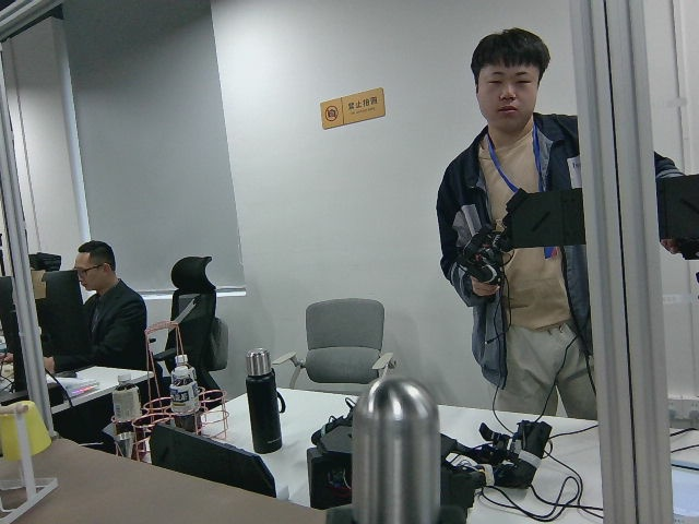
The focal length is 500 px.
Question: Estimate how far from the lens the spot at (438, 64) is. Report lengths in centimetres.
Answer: 253.4 cm

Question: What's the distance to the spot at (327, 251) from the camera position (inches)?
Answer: 117.2 in

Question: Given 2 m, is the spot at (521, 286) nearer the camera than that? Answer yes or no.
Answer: yes

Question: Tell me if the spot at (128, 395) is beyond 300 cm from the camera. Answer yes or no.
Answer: no

